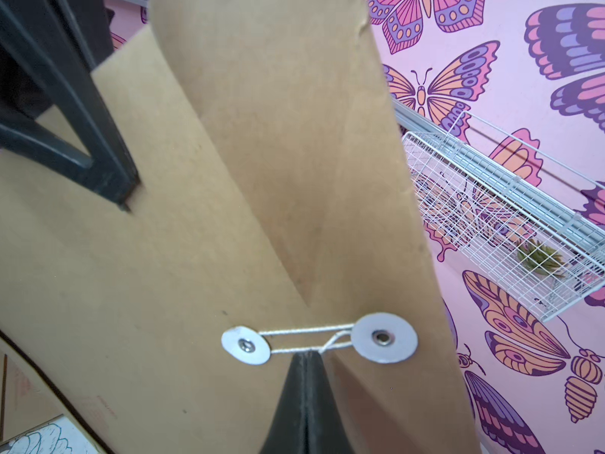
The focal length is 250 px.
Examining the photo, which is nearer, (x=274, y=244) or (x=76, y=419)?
(x=274, y=244)

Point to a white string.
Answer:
[310, 330]

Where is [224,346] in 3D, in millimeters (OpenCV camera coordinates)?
(-37, 53, 123)

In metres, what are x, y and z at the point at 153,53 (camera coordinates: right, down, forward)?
(-0.043, -0.047, 0.073)

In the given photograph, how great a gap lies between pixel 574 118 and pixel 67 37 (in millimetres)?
562

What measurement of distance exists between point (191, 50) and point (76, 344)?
0.206 meters

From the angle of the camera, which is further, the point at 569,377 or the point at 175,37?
the point at 569,377

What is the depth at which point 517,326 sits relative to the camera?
18.22 inches

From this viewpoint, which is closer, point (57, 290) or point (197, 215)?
point (197, 215)

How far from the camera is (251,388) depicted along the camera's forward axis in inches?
5.18

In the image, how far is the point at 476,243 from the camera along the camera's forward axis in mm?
489

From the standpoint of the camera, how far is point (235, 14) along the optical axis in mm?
61

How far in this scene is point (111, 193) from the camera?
0.098m

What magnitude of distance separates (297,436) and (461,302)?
57.9 centimetres

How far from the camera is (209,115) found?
0.074m

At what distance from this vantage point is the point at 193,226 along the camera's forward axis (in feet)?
0.323

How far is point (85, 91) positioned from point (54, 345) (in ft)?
0.643

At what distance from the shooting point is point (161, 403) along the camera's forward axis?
0.573 feet
